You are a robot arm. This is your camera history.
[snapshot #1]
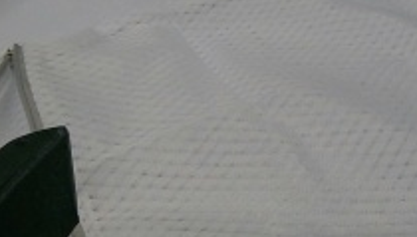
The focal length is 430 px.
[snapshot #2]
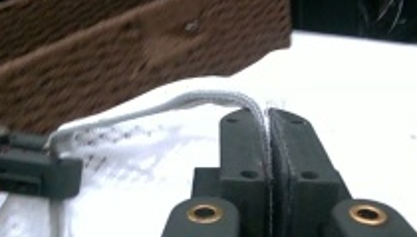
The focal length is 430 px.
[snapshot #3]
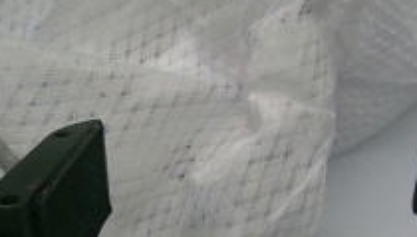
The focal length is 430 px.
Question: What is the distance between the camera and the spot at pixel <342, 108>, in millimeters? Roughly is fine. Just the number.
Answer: 209

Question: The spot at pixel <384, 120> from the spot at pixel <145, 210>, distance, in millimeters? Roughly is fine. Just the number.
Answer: 135

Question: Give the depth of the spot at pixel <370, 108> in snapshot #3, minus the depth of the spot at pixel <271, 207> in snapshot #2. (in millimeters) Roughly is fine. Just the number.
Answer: 132

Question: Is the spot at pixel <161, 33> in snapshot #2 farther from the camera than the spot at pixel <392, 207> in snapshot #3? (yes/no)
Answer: yes

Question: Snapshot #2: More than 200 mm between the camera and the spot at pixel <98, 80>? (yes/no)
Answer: yes

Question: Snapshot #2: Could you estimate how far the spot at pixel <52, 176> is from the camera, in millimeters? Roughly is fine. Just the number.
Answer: 223

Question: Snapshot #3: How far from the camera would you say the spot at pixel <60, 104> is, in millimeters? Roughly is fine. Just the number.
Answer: 188

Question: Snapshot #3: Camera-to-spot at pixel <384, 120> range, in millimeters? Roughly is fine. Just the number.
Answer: 228

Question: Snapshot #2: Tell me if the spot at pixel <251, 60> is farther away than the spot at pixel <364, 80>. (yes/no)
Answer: yes

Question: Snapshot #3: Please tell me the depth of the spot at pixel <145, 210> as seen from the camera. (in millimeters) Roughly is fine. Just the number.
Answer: 178

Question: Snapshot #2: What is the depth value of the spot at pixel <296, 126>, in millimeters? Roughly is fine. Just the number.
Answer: 101

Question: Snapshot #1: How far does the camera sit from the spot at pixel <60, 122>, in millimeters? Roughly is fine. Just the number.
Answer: 237

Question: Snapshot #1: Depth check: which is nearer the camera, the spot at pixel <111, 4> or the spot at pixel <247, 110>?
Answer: spot at pixel <247, 110>

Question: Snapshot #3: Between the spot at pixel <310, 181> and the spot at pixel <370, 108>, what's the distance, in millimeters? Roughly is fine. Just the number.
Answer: 84

